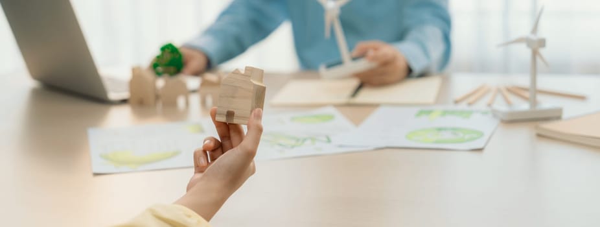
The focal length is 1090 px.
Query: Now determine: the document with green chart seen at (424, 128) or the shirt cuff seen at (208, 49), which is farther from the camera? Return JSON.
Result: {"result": "shirt cuff"}
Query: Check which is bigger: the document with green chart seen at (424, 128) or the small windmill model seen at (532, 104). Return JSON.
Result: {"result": "document with green chart"}
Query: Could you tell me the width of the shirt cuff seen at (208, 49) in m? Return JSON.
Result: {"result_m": 0.09}
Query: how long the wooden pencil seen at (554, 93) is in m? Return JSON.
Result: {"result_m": 0.15}
